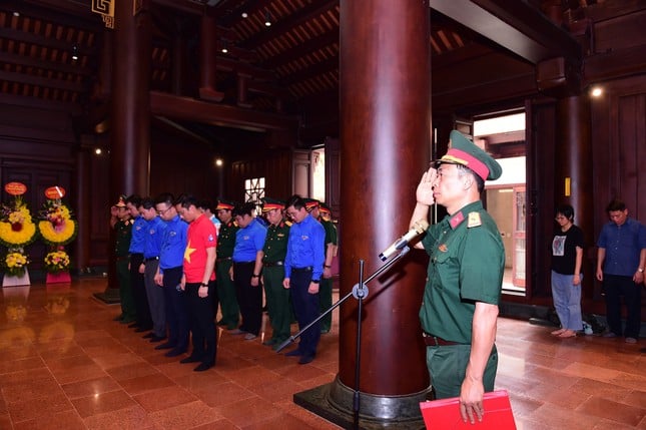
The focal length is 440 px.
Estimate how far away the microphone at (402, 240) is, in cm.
183.2
